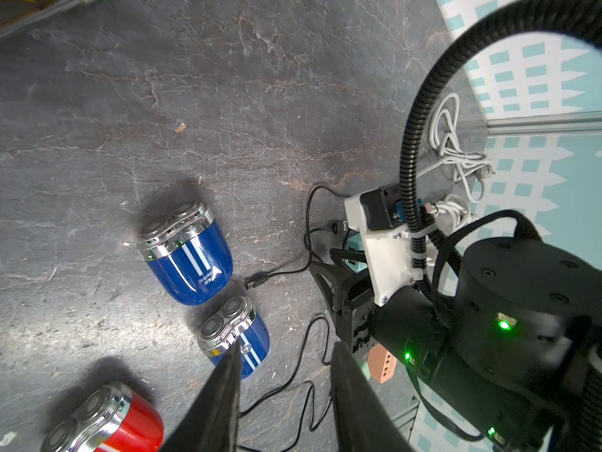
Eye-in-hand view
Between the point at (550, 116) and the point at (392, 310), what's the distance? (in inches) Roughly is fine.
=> I'd say 29 inches.
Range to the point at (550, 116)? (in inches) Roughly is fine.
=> 25 inches or so.
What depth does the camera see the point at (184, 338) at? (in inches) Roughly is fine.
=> Its depth is about 9 inches.
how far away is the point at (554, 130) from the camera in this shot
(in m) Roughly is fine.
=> 0.65 metres.
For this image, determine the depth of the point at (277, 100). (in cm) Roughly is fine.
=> It's 24 centimetres away.
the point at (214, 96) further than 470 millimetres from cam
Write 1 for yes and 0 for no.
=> 0
